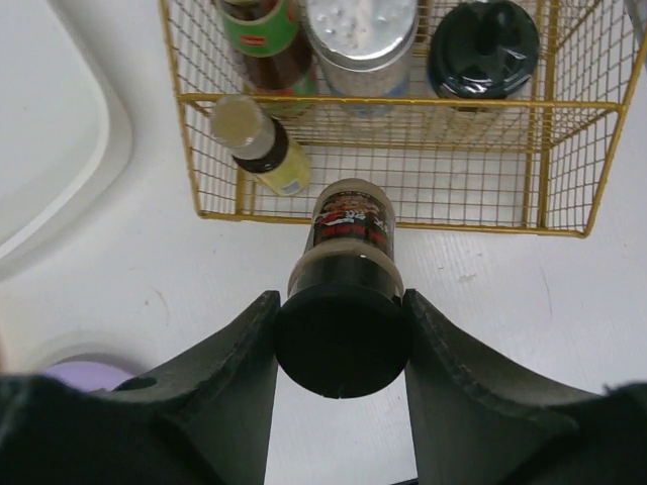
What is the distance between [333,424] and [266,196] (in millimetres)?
226

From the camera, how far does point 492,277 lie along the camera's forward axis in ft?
1.276

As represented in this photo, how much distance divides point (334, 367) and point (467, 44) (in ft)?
0.668

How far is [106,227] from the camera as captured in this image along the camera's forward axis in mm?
443

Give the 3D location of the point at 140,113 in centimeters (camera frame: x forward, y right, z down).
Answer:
(43.4, -17.8, -12.5)

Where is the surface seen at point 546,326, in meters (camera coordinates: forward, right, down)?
(0.382, 0.202, 0.076)

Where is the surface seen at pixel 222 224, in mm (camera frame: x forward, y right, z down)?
(425, -96, -17)

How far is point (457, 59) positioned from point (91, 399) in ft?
0.837

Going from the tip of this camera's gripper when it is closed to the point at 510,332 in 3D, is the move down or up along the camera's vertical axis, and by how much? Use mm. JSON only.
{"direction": "down", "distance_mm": 63}

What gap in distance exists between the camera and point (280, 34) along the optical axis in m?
0.234

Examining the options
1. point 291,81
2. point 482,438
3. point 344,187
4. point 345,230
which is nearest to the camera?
point 482,438

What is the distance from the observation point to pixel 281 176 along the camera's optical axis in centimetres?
29.4

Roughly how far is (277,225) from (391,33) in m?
0.234

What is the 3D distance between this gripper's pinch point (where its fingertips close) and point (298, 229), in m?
0.269

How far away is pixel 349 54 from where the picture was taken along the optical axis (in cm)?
21.8

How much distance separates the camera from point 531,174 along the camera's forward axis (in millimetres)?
380

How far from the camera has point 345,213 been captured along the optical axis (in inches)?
6.90

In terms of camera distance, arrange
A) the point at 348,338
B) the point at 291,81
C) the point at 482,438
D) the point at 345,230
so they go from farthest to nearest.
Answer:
1. the point at 291,81
2. the point at 345,230
3. the point at 348,338
4. the point at 482,438

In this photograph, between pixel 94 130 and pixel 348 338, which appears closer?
pixel 348 338

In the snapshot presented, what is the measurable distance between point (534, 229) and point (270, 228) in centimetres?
23.8

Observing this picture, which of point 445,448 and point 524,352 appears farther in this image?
point 524,352

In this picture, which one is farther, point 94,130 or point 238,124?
point 94,130

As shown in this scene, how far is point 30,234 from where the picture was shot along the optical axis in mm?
367

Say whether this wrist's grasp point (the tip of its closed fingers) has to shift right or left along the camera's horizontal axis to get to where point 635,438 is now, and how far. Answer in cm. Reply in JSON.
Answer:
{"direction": "right", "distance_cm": 2.0}

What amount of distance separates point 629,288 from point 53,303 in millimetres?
552

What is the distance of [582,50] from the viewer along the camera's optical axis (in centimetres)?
36.7

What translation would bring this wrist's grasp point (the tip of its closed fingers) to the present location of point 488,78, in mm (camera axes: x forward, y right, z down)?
(93, 87, -112)
